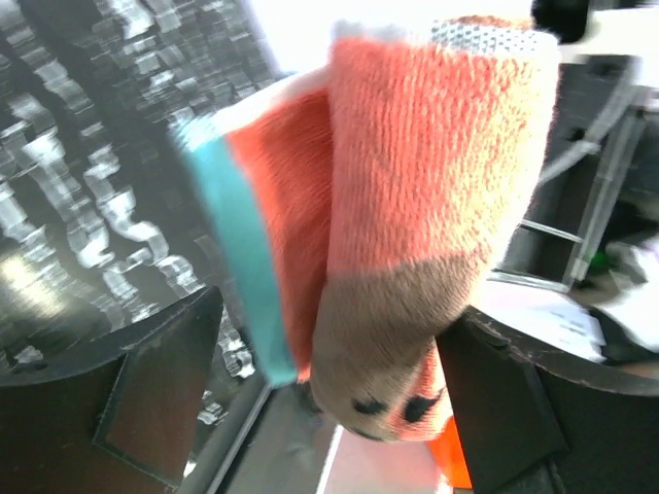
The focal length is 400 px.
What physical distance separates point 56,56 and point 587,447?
382 millimetres

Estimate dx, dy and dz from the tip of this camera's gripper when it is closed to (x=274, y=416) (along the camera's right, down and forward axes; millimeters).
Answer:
(-56, 151, 263)

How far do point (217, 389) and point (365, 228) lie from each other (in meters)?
0.309

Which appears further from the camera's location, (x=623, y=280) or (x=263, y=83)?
(x=263, y=83)

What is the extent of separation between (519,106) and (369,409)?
9.3cm

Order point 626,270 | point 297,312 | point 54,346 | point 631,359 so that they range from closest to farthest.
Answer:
1. point 297,312
2. point 54,346
3. point 626,270
4. point 631,359

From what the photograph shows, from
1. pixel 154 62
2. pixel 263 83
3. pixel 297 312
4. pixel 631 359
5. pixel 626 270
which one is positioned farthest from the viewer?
pixel 263 83

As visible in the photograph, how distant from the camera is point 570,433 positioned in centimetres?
6.4

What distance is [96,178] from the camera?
300mm

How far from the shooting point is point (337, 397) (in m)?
0.123

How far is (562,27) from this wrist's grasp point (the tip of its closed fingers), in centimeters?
17.9

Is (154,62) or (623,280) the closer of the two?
(623,280)

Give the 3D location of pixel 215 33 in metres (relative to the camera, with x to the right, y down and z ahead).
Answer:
(-0.142, -0.268, 0.491)

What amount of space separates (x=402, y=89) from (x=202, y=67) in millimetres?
437

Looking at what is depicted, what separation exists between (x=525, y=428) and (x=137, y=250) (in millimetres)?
309

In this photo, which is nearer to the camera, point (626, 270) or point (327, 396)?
point (327, 396)

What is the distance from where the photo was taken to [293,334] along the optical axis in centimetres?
12.5

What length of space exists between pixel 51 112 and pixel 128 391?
0.283 metres

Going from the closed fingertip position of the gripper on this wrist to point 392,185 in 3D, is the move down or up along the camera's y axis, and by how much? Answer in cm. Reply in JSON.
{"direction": "up", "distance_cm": 3.4}

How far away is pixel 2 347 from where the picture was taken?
224 millimetres

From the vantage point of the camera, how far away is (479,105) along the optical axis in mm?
82

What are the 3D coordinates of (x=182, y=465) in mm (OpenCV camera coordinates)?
(-43, 62, 115)

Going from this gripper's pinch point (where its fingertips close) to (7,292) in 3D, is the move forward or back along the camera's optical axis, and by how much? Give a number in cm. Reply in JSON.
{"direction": "forward", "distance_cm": 8.3}

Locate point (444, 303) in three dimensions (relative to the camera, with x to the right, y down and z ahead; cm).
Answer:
(2.9, 1.4, 10.4)

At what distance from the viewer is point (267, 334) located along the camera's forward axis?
0.400ft

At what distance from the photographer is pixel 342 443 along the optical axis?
1.687ft

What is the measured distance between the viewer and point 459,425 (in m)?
0.119
